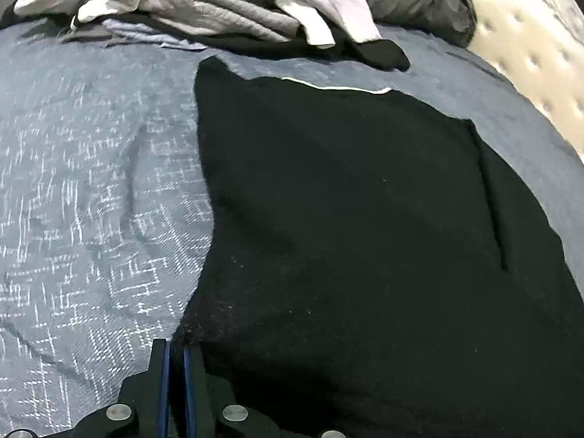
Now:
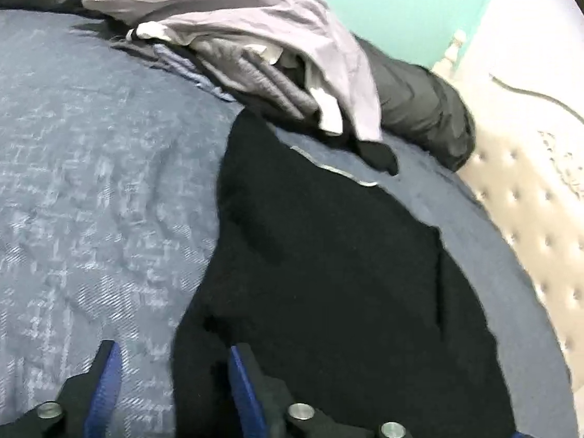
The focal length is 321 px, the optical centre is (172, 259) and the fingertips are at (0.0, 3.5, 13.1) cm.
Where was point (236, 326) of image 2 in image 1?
[245, 338]
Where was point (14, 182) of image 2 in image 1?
out of view
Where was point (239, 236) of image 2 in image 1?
[233, 223]
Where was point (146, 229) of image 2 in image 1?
[127, 253]
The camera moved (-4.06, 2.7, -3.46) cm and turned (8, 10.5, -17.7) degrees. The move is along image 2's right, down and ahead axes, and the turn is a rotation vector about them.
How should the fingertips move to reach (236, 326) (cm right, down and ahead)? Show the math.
Match in image 1: (245, 338)
Lens distortion: small
With the camera's turn undone = (245, 338) rotated by (-8, -10.5, 17.7) degrees = (153, 395)
Shift in x = 153 − 236 = -83 px
Pixels from centre = 153 − 172 = -19 px
Depth = (focal length × move right − pixels from centre × move ahead) ÷ shift = (321 × (-4.06) − (-19) × (-3.46)) ÷ (-83) = (-1303.26 − 65.74) ÷ (-83) = -1369 ÷ (-83) = 16.5 cm
Right of the camera ≈ 3.4 cm
Down from the camera ≈ 3.6 cm
From the fingertips = (right, down, depth) − fingertips = (3.4, 3.6, 16.5) − (0.0, 3.5, 13.1) = (3.4, 0.1, 3.4) cm
If I closed now, would that point be between the fingertips? no
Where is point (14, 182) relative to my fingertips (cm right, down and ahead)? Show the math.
Match in image 1: out of view, so can't triangulate
Depth ≈ 19.1 cm
Right of the camera ≈ -10.6 cm
Down from the camera ≈ -5.1 cm
From the fingertips = (right, down, depth) − fingertips = (-10.6, -5.1, 19.1) − (0.0, 3.5, 13.1) = (-10.6, -8.6, 6.0) cm
If I closed now, would that point be between the fingertips? no
